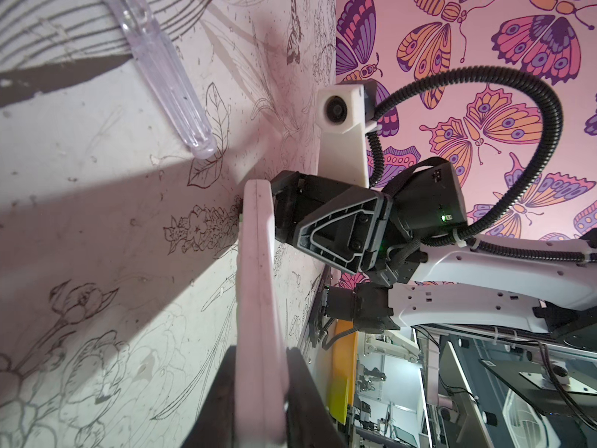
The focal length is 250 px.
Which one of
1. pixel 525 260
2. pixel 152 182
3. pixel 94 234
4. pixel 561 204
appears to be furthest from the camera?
pixel 561 204

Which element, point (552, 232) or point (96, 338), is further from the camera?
point (552, 232)

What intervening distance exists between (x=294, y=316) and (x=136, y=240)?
1.006 feet

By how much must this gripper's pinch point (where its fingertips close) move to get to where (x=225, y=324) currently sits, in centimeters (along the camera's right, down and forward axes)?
(-4.2, 2.2, 9.3)

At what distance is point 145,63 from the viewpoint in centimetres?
10.2

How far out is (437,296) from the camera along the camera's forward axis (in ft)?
1.488

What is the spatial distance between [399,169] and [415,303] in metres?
0.384

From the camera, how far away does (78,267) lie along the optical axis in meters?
0.081

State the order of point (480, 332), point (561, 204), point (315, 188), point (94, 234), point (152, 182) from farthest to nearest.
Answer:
point (561, 204) > point (480, 332) > point (315, 188) > point (152, 182) > point (94, 234)

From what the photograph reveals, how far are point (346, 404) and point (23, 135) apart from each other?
862 mm

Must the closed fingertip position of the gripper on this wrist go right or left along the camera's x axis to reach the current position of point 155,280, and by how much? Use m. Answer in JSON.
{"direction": "left", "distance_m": 0.057}

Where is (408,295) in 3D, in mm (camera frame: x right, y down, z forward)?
(188, 117, 481)

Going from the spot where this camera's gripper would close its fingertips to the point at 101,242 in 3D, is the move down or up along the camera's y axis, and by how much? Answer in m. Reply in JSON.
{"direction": "up", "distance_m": 0.042}

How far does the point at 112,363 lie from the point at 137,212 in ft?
0.200

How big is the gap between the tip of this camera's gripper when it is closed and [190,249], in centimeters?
7.8

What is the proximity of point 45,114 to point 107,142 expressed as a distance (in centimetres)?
2.1

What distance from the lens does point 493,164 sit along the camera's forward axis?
682 millimetres

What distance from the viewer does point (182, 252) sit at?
135mm

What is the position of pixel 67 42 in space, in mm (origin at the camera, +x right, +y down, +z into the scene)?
(-78, -57, 73)

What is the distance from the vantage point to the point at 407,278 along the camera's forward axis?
0.335 metres

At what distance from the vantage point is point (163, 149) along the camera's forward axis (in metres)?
0.117

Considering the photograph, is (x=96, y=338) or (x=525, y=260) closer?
(x=96, y=338)

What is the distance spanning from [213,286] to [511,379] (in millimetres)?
997

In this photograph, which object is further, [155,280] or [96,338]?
[155,280]

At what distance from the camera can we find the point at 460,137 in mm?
675

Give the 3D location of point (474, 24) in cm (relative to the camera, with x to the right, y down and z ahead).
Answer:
(36.9, -40.0, 59.3)

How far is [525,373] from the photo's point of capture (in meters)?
0.849
